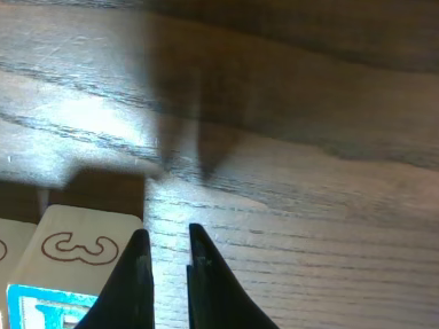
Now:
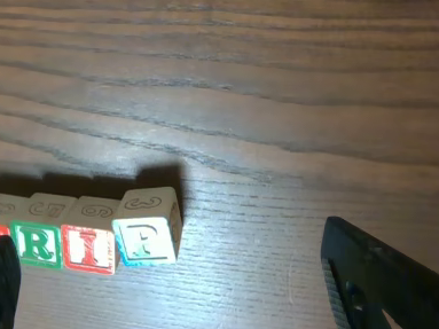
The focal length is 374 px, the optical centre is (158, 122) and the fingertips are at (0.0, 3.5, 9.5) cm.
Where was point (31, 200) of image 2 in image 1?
out of view
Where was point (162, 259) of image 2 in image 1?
out of view
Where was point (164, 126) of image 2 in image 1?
[95, 96]
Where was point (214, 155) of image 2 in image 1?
[195, 159]
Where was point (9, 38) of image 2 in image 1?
out of view
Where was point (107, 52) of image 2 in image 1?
out of view
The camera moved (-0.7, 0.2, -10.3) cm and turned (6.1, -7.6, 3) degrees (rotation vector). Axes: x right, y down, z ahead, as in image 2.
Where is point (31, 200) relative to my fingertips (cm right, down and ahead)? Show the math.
In image 1: out of view, so can't triangulate
Estimated depth ~ 22.7 cm
Right of the camera = (x - centre x) * depth / focal length = (31 - 158) * 22.7 / 374 = -7.7 cm
Down from the camera = (y - centre y) * depth / focal length = (200 - 122) * 22.7 / 374 = 4.7 cm
From the fingertips = (right, down, depth) - fingertips = (-7.7, 4.7, 22.7) - (0.0, 3.5, 9.5) = (-7.7, 1.2, 13.2) cm
Between the fingers? no
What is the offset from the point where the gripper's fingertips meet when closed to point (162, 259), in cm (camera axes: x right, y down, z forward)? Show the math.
In image 1: out of view, so can't triangulate
Estimated depth ~ 19.6 cm
Right of the camera = (x - centre x) * depth / focal length = (162 - 158) * 19.6 / 374 = 0.2 cm
Down from the camera = (y - centre y) * depth / focal length = (259 - 122) * 19.6 / 374 = 7.2 cm
From the fingertips = (right, down, depth) - fingertips = (0.2, 7.2, 19.6) - (0.0, 3.5, 9.5) = (0.2, 3.7, 10.1) cm
Between the fingers? no
